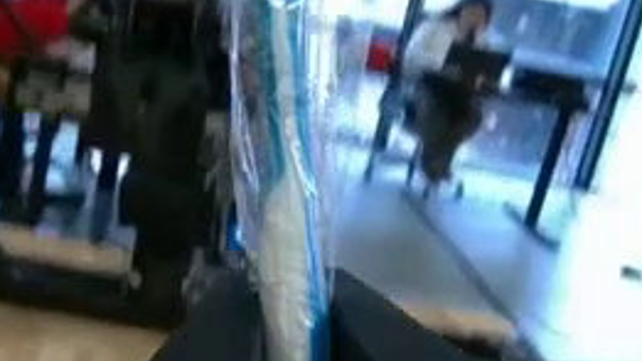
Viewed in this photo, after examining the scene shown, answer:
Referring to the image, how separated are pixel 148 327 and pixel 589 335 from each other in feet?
9.190

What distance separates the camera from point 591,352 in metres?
3.028

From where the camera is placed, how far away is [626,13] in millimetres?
4955

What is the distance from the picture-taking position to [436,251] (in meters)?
3.685

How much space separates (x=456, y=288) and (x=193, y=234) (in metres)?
2.716

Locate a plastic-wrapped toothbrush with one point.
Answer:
(284, 60)

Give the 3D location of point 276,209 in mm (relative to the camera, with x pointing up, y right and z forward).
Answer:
(-4, -6, 99)

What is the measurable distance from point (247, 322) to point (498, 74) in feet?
15.027

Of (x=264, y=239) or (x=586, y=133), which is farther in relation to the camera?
(x=586, y=133)

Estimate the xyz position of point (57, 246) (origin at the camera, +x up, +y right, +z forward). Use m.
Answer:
(-0.068, -0.269, 0.788)

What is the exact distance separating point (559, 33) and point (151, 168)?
4.661 meters

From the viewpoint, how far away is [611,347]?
10.264 feet

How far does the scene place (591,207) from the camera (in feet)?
16.829

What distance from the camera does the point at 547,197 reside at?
4.880m

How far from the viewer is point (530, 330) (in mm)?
3079

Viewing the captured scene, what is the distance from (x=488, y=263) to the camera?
12.180 ft
